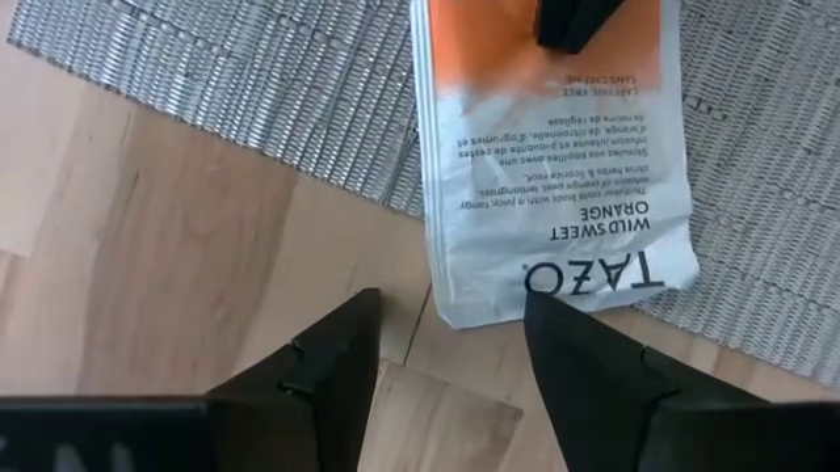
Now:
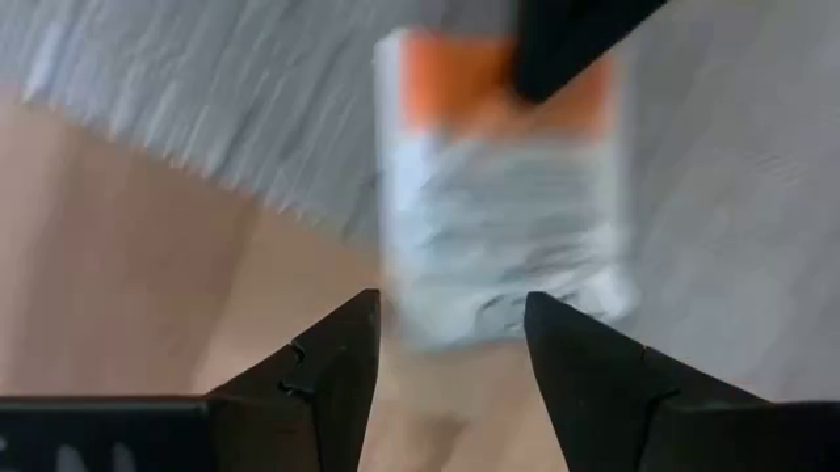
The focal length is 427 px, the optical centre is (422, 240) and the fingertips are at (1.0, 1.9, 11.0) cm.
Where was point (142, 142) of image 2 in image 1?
[194, 117]
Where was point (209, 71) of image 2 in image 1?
[255, 43]
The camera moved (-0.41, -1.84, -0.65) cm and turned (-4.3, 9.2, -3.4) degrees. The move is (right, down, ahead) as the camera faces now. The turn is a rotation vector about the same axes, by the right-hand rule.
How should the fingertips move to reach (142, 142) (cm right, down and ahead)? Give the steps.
Same point in image 1: (194, 117)
Lens distortion: small
Corrected for the turn = (194, 117) rotated by (4.3, -9.2, 3.4) degrees = (99, 48)
Shift in y = 48 - 142 = -94 px
Pixels from centre = 48 - 240 = -192 px
Depth = (focal length * move down - pixels from centre * move ahead) / shift = (427 * (-1.84) - (-192) * (-0.65)) / (-94) = (-785.68 - 124.8) / (-94) = -910.48 / (-94) = 9.7 cm
Right of the camera = (x - centre x) * depth / focal length = (142 - 422) * 9.7 / 427 = -6.4 cm
Down from the camera = (y - centre y) * depth / focal length = (142 - 240) * 9.7 / 427 = -2.2 cm
Offset = (right, down, depth) - fingertips = (-6.4, -2.2, 9.7) - (1.0, 1.9, 11.0) = (-7.4, -4.1, -1.3) cm
Is that point where the fingertips would close? no
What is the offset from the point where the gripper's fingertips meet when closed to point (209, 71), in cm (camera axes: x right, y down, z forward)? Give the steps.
Same point in image 1: (255, 43)
Lens distortion: small
Corrected for the turn = (255, 43) rotated by (4.3, -9.2, 3.4) degrees = (176, -29)
Shift in y = -29 - 71 = -100 px
Pixels from centre = -29 - 240 = -269 px
Depth = (focal length * move down - pixels from centre * move ahead) / shift = (427 * (-1.84) - (-269) * (-0.65)) / (-100) = (-785.68 - 174.85) / (-100) = -960.53 / (-100) = 9.6 cm
Right of the camera = (x - centre x) * depth / focal length = (209 - 422) * 9.6 / 427 = -4.8 cm
Down from the camera = (y - centre y) * depth / focal length = (71 - 240) * 9.6 / 427 = -3.8 cm
Offset = (right, down, depth) - fingertips = (-4.8, -3.8, 9.6) - (1.0, 1.9, 11.0) = (-5.8, -5.7, -1.4) cm
Is that point where the fingertips would close? no
